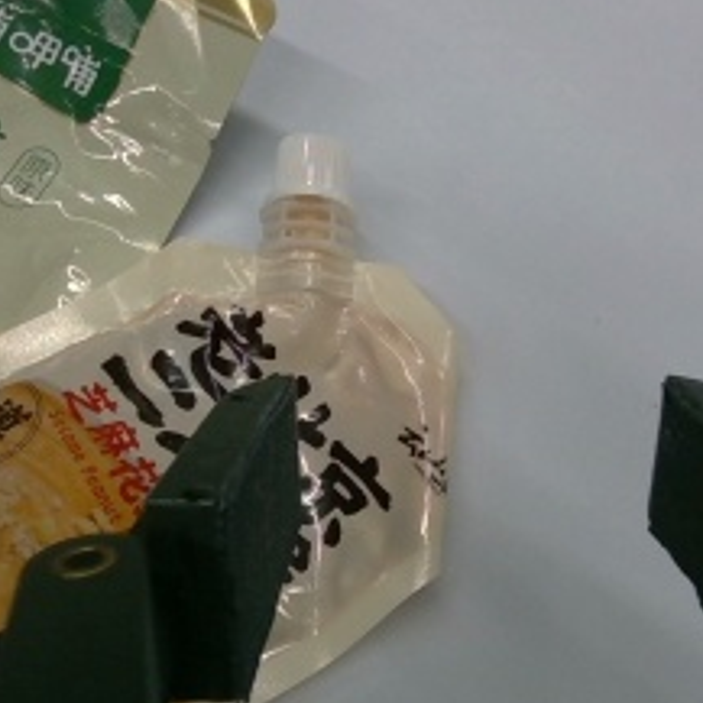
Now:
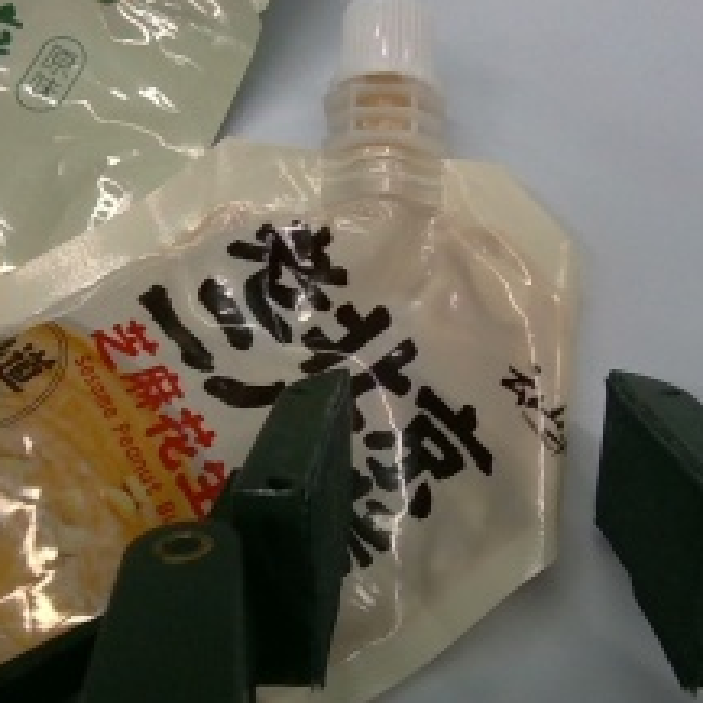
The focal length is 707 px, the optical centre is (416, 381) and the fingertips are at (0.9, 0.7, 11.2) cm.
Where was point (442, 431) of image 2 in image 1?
[350, 477]
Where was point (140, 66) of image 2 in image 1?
[107, 175]
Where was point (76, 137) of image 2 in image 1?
[48, 231]
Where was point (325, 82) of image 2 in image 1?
[261, 198]
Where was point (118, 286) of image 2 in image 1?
[82, 354]
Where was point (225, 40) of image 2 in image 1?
[179, 159]
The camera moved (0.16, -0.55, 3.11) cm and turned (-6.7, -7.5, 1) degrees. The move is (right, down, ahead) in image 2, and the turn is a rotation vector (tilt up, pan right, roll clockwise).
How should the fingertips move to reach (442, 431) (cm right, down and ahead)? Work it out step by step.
Match in image 1: (350, 477)
Lens distortion: small
Without the rotation = (350, 477) rotated by (6.7, 7.5, -1) degrees = (444, 394)
Disparity in y = 394 - 431 = -37 px
Pixels from centre = 394 - 381 = 13 px
Depth = (focal length * move down - pixels from centre * move ahead) / disparity = (707 * (-0.55) - 13 * 3.11) / (-37) = (-388.85 - 40.43) / (-37) = -429.28 / (-37) = 11.6 cm
Right of the camera = (x - centre x) * depth / focal length = (442 - 416) * 11.6 / 707 = 0.4 cm
Down from the camera = (y - centre y) * depth / focal length = (431 - 381) * 11.6 / 707 = 0.8 cm
From the fingertips = (right, down, depth) - fingertips = (0.4, 0.8, 11.6) - (0.9, 0.7, 11.2) = (-0.5, 0.1, 0.4) cm
Between the fingers? yes
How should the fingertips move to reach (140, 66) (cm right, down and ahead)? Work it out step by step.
Match in image 1: (107, 175)
Lens distortion: small
Without the rotation = (107, 175) rotated by (6.7, 7.5, -1) degrees = (198, 99)
Disparity in x = 198 - 140 = 58 px
Pixels from centre = 198 - 416 = -218 px
Depth = (focal length * move right - pixels from centre * move ahead) / disparity = (707 * 0.16 - (-218) * 3.11) / 58 = (113.12 - (-677.98)) / 58 = 791.1 / 58 = 13.6 cm
Right of the camera = (x - centre x) * depth / focal length = (140 - 416) * 13.6 / 707 = -5.3 cm
Down from the camera = (y - centre y) * depth / focal length = (66 - 381) * 13.6 / 707 = -6.1 cm
From the fingertips = (right, down, depth) - fingertips = (-5.3, -6.1, 13.6) - (0.9, 0.7, 11.2) = (-6.2, -6.8, 2.4) cm
Between the fingers? no
